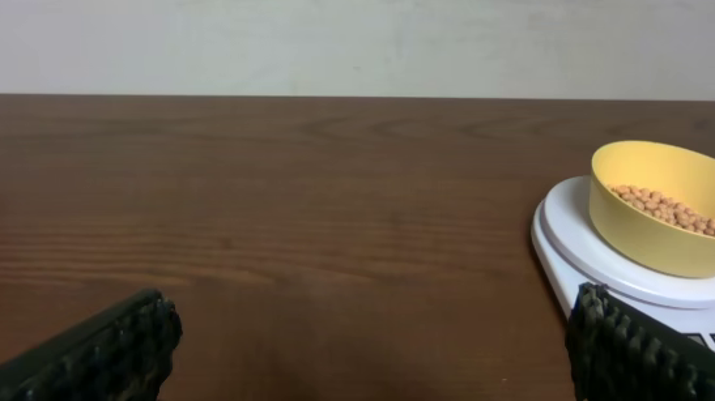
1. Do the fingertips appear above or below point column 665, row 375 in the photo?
above
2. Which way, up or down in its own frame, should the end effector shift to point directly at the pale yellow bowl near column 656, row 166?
down
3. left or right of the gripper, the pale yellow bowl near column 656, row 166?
right
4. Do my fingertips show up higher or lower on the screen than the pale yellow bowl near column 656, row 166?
lower
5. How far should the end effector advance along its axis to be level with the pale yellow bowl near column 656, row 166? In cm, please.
23.6 cm
